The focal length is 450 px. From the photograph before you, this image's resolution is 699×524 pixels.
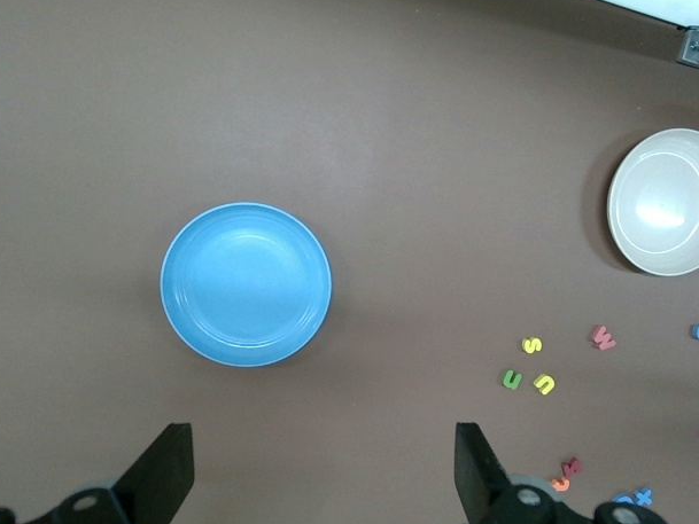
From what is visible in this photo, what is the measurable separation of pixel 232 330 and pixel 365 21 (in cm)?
40.9

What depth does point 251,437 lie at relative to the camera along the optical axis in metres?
0.574

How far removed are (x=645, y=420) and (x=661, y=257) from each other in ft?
0.804

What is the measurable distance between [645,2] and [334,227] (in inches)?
19.07

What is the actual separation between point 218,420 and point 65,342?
0.674ft

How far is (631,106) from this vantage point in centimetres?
58.9

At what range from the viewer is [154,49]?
506 millimetres

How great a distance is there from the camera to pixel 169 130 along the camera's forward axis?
0.518 meters

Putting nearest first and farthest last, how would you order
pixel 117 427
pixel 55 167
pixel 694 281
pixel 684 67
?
pixel 55 167 → pixel 117 427 → pixel 684 67 → pixel 694 281

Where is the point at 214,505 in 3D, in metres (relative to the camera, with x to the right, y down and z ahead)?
(-0.177, 0.319, 0.578)

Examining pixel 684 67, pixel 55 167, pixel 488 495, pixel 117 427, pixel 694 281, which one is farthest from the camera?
pixel 694 281

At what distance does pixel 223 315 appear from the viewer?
1.791 ft

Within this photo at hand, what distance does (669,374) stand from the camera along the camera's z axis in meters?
0.646

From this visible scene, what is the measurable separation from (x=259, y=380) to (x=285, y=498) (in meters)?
0.169

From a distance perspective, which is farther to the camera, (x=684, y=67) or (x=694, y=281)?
(x=694, y=281)

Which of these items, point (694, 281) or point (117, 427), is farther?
point (694, 281)

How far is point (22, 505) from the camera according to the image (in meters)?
0.546

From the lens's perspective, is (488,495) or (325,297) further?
(325,297)

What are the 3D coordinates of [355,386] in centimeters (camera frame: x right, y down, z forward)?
(0.8, 16.5, 58.5)

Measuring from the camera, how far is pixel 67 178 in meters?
0.510

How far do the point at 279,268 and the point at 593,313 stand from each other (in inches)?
17.33

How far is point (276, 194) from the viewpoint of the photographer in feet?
1.781

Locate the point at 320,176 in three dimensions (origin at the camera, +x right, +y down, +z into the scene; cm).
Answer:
(-3.5, -10.6, 54.7)
